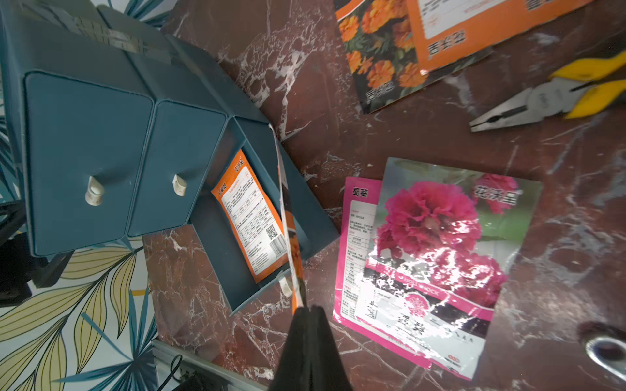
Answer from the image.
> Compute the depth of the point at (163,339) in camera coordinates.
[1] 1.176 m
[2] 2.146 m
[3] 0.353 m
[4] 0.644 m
4
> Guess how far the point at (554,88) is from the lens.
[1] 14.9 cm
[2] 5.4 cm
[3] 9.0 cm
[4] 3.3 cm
1
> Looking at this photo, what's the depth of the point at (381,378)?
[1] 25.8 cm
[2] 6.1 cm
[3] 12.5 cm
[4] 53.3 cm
1
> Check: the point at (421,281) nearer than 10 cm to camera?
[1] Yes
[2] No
2
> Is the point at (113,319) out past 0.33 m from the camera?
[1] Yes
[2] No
1
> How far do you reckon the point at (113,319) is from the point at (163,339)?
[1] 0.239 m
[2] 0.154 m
2
